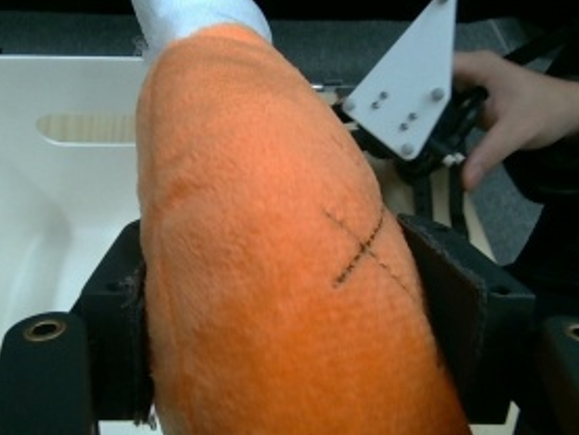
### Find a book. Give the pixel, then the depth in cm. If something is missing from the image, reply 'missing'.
missing

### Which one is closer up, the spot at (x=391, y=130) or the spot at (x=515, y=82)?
Looks like the spot at (x=391, y=130).

